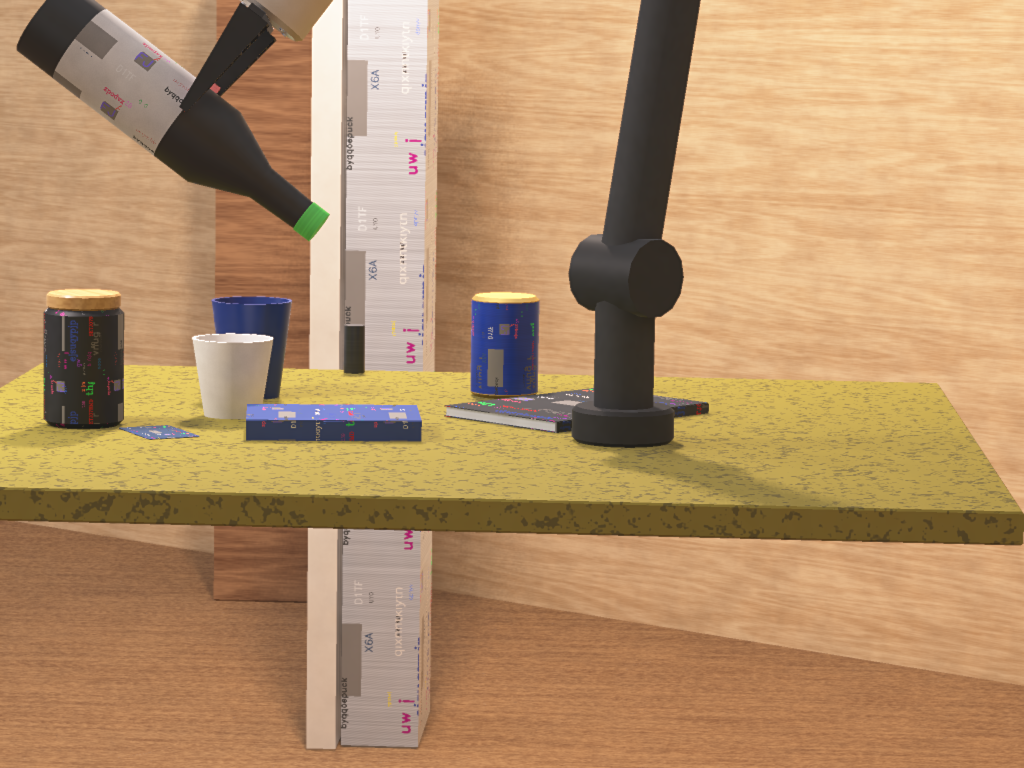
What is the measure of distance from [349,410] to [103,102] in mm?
571

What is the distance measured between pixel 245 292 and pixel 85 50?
351.8 centimetres

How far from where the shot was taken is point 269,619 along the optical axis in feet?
20.208

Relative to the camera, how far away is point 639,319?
10.306 feet

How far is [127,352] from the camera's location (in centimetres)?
695.6

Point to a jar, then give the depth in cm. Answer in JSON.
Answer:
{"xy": [83, 359], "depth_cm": 318.8}

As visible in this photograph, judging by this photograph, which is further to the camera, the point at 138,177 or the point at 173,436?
the point at 138,177

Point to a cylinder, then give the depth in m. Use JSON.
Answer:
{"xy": [354, 348], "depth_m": 3.685}

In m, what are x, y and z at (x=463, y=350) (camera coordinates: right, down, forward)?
(-0.097, -0.067, 6.388)

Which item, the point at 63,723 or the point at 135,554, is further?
the point at 135,554

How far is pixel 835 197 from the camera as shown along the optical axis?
5.830 m

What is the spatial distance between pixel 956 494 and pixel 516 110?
345.5cm

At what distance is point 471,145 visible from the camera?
6.330 metres

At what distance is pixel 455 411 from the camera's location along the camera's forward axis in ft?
10.932

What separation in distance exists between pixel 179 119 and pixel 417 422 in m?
0.526

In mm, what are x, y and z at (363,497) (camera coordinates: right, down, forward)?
(-130, 100, 2817)

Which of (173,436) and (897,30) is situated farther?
(897,30)

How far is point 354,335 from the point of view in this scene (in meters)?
3.683

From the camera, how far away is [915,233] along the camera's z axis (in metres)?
5.735
